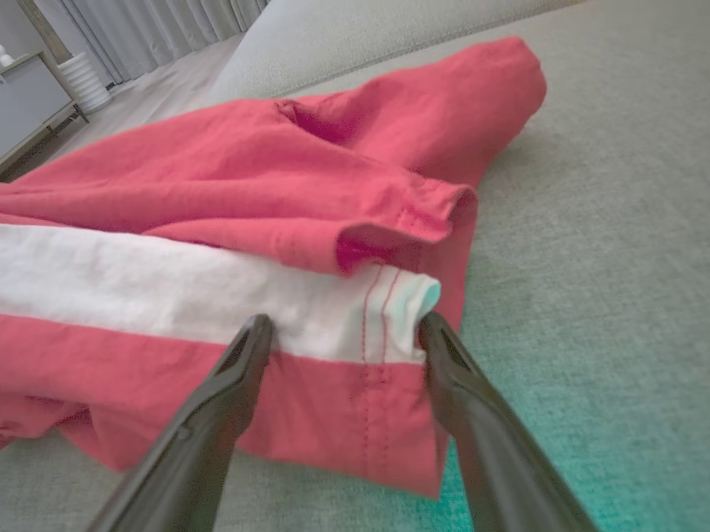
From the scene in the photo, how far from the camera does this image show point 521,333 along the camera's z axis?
113 millimetres

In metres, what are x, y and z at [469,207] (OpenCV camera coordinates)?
(0.037, -0.019, 0.123)

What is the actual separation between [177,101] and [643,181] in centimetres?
251.2

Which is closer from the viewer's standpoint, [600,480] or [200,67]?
[600,480]

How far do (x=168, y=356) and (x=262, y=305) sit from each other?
0.107ft

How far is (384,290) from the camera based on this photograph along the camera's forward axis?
0.099 metres

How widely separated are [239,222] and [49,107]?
311.5 centimetres

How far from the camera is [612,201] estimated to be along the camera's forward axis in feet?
0.453

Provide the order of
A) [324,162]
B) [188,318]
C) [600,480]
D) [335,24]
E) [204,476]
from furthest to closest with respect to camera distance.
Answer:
1. [335,24]
2. [324,162]
3. [188,318]
4. [600,480]
5. [204,476]

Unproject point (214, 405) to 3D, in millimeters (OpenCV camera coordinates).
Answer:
(-30, 29, 73)

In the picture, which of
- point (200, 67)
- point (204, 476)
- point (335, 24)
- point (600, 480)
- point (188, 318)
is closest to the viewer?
point (204, 476)

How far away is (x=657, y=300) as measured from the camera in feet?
0.360

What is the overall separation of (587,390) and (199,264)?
118 mm

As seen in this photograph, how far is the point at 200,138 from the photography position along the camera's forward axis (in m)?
0.159

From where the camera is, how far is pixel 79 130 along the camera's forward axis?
100.06 inches

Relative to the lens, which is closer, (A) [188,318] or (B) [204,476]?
(B) [204,476]

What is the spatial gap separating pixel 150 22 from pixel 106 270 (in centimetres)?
408.2

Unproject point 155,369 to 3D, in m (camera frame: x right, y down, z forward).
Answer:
(-0.060, 0.031, 0.104)

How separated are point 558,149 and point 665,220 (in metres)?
0.055

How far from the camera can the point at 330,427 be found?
0.096 m

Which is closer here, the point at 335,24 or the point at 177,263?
the point at 177,263

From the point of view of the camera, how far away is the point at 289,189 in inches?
5.00

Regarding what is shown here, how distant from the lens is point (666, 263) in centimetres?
11.7
